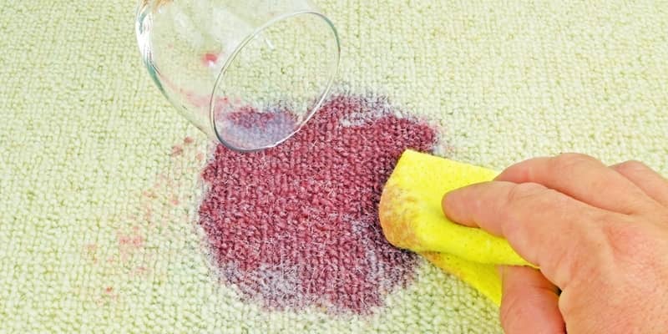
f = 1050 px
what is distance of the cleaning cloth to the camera Close to 44.0 centimeters.
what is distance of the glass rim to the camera Close to 42.4 centimeters.
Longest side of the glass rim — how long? Probably 6.6 centimeters.
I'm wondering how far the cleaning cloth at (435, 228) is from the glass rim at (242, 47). Looks like 11.0 centimeters.
